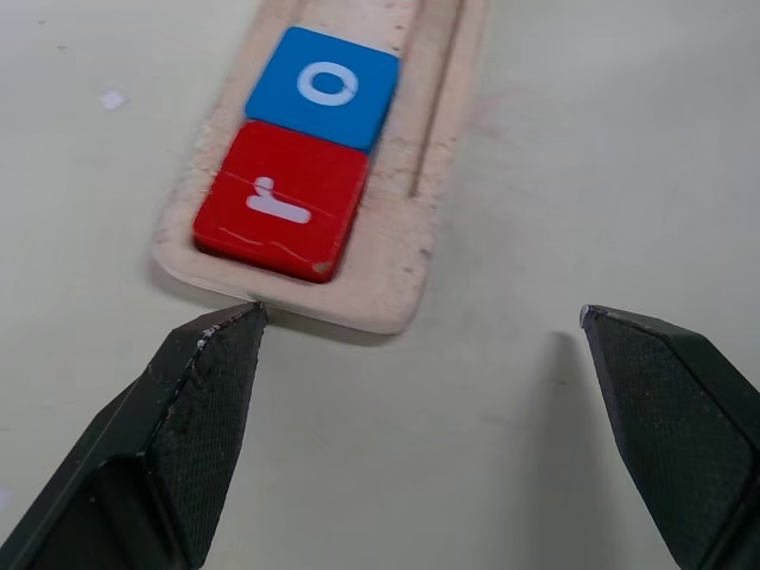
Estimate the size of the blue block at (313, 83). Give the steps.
Actual size ≈ 3.1 cm
Endpoints: (265, 70), (388, 105)
Apparent size = √((388 - 265)² + (105 - 70)²) = 128 px
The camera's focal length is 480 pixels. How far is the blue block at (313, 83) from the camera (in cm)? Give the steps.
Distance = focal length · actual size / apparent size = 480 · 3.1 / 128 = 11.6 cm
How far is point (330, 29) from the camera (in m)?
0.13
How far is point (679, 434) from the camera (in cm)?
6.9
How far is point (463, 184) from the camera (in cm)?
11.9
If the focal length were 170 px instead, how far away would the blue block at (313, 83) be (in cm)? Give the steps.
Distance = focal length · actual size / apparent size = 170 · 3.1 / 128 = 4.1 cm
